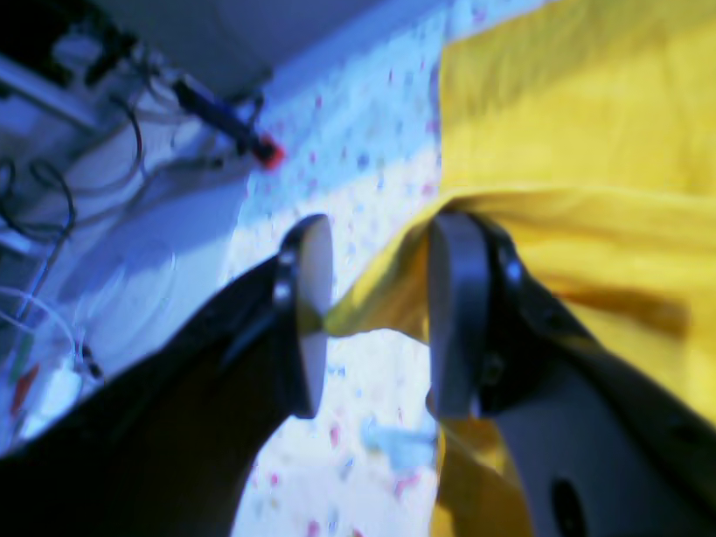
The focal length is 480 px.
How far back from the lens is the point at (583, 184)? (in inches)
Close to 10.3 in.
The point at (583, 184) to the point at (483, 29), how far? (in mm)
Approximately 206 mm.
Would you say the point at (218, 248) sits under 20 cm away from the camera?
No
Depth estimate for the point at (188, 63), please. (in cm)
66.9 cm from the camera.
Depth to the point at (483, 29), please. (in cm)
39.8 cm or so.
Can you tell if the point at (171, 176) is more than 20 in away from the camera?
Yes
